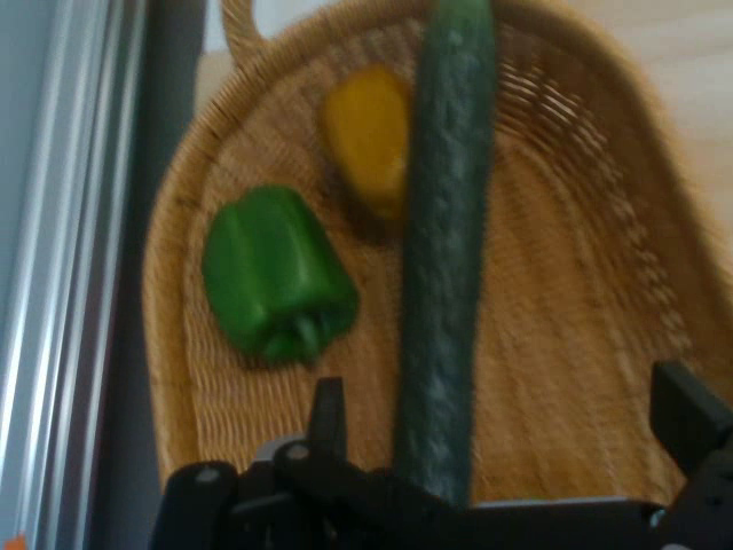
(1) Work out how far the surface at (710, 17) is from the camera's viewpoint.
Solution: 14.8 inches
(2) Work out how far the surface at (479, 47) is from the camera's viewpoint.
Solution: 12.4 inches
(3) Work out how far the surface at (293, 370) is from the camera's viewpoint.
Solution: 15.1 inches
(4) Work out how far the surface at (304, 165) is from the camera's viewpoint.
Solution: 15.7 inches
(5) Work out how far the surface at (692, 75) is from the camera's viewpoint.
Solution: 14.7 inches
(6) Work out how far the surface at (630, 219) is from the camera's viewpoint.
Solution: 12.9 inches
